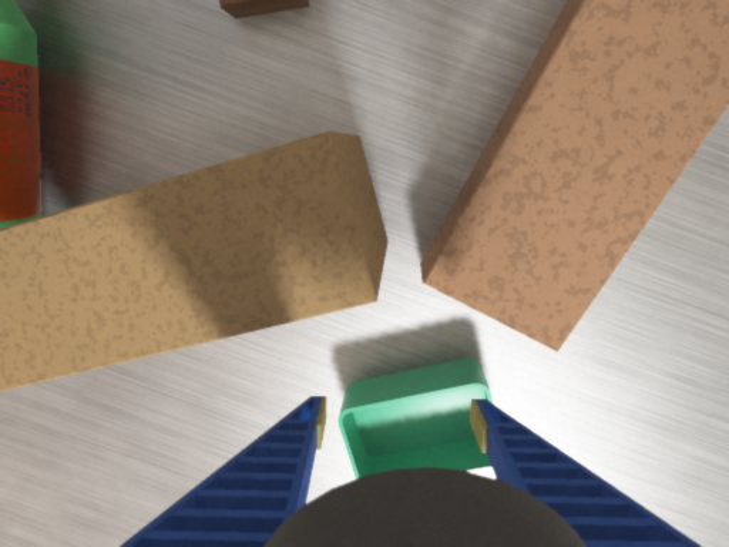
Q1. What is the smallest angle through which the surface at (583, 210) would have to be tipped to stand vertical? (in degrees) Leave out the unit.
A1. 90

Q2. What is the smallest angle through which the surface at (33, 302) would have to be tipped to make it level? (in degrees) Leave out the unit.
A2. 0

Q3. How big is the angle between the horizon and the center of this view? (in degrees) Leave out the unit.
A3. 74

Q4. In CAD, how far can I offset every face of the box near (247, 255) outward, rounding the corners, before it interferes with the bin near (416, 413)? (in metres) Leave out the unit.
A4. 0.067

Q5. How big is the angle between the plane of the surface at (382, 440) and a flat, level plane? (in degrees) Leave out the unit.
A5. 0

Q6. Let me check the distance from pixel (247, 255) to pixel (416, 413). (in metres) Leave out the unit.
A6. 0.146

